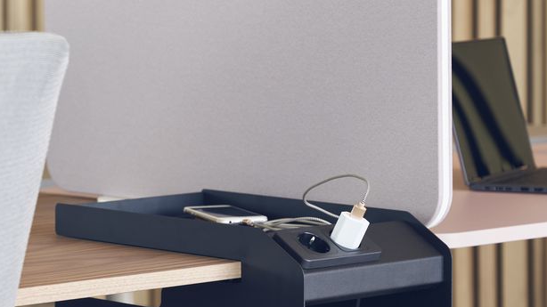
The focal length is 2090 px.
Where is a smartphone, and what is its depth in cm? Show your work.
Pixel: (225, 214)
Edge pixels: (183, 210), (266, 219)
Size in pixels = √((266 − 183)² + (219 − 210)²) = 83 px
Physical size ≈ 10.0 cm
Distance = focal length × physical size ÷ size in pixels = 2090 × 10.0 ÷ 83 = 251.8 cm
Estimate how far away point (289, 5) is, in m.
2.60
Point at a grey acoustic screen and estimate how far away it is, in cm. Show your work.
Pixel: (253, 53)
Edge pixels: (48, 27), (446, 66)
Size in pixels = √((446 − 48)² + (66 − 27)²) = 400 px
Physical size ≈ 50.8 cm
Distance = focal length × physical size ÷ size in pixels = 2090 × 50.8 ÷ 400 = 265.4 cm
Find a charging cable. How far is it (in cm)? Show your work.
Pixel: (343, 220)
Edge pixels: (250, 225), (365, 212)
Size in pixels = √((365 − 250)² + (225 − 212)²) = 116 px
Physical size ≈ 12.6 cm
Distance = focal length × physical size ÷ size in pixels = 2090 × 12.6 ÷ 116 = 227.0 cm
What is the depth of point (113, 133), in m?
2.86
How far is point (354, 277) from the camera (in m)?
2.27
